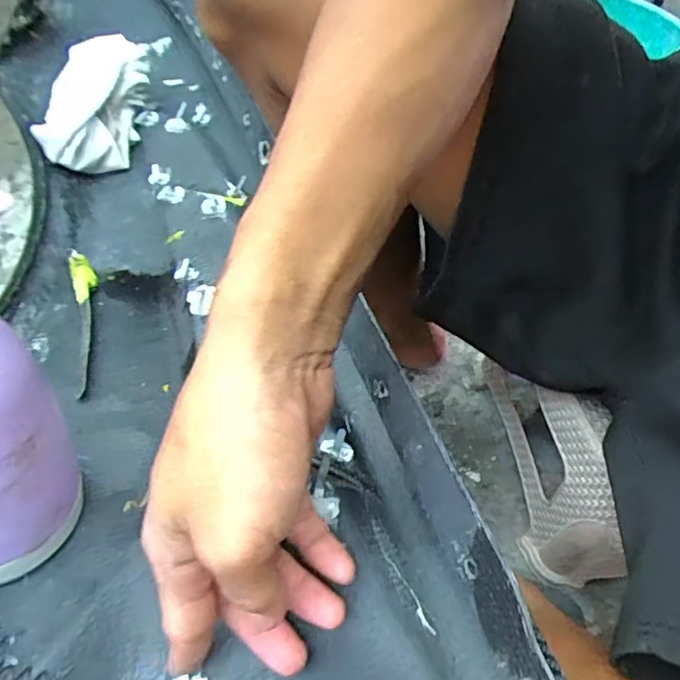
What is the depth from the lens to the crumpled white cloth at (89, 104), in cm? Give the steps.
Edge pixels: (95, 36), (95, 174)
Actual size parallel to the image plane ≈ 13.8 cm
Apparent size = 174 - 36 = 138 px
Focal length ≈ 560 px
Distance = focal length × actual size / apparent size = 560 × 13.8 / 138 = 56.0 cm
